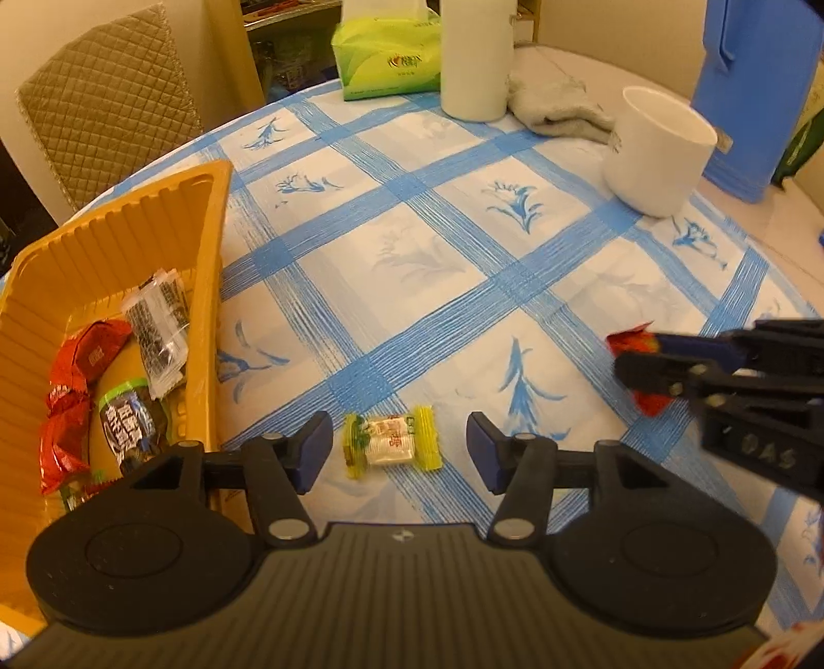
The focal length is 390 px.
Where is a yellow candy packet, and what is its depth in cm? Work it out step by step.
Pixel: (373, 440)
Endpoints: (343, 447), (437, 437)
Apparent size = √((437 − 343)² + (447 − 437)²) = 95 px
Actual size ≈ 4.5 cm
Depth = focal length × actual size / apparent size = 390 × 4.5 / 95 = 18.5 cm
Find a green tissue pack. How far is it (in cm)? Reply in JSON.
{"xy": [381, 56], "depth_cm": 32.9}
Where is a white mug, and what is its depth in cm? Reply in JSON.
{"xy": [662, 145], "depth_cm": 19.8}
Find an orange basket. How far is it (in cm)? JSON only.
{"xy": [175, 231], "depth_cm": 22.6}
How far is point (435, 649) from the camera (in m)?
0.035
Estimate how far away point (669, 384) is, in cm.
13.2
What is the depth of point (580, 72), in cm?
43.3
